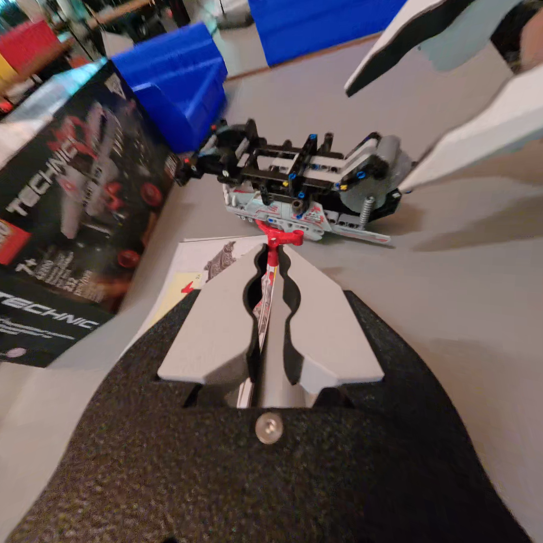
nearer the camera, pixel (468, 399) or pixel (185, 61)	Pixel (468, 399)
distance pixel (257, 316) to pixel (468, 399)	15.5 cm
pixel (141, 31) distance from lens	235.3 cm
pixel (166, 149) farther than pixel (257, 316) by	13.5 cm
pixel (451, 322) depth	16.5 cm
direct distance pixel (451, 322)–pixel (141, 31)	364.5 cm
